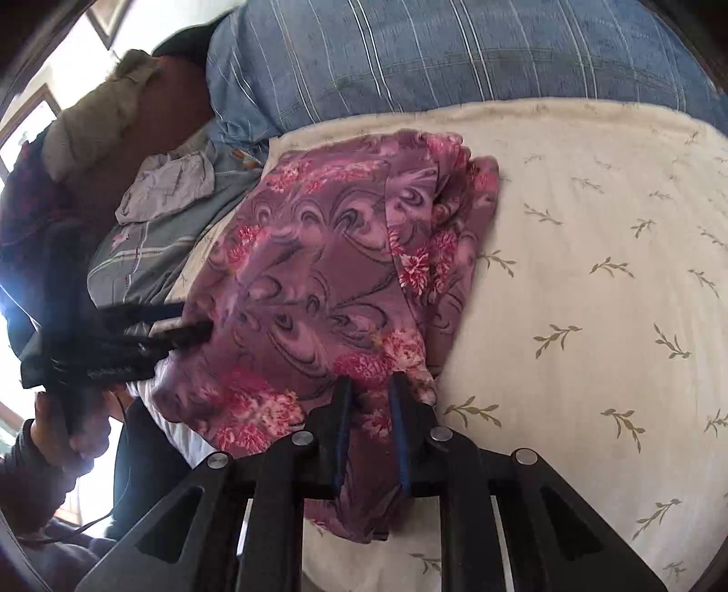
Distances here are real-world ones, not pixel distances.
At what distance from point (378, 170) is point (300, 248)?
8.0 centimetres

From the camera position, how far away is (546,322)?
11.8 cm

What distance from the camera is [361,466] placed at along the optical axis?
99 mm

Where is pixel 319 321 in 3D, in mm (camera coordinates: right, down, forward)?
(-24, 6, 137)

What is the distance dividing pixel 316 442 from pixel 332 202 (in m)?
0.137

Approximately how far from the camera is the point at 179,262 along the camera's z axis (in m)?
0.364

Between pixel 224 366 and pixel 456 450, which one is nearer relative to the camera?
pixel 456 450

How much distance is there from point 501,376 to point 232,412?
0.147 metres

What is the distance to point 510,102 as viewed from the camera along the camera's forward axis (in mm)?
269

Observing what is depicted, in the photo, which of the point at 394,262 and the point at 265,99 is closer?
the point at 394,262

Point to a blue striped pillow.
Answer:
(455, 55)

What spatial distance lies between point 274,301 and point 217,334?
0.162ft

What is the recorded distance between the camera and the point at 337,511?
87mm

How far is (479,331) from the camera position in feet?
0.431

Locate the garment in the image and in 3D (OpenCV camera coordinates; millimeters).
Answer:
(319, 273), at (-25, -18, 143)

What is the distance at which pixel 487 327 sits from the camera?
13.1 cm

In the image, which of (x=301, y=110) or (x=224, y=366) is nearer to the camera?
(x=224, y=366)

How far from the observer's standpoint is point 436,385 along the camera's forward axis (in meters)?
0.126

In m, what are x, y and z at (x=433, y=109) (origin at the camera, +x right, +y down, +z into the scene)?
(0.100, -0.303, 0.336)
